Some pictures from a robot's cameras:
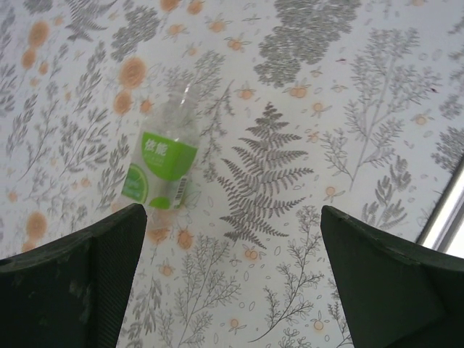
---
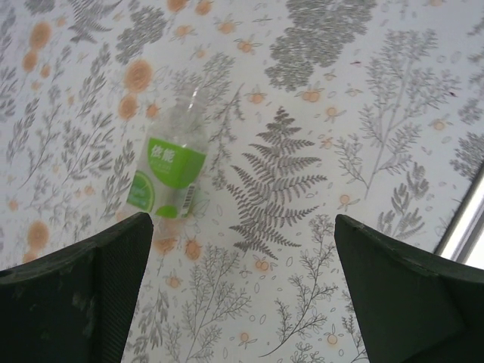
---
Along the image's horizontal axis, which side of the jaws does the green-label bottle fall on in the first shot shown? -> left
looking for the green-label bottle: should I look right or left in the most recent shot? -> left
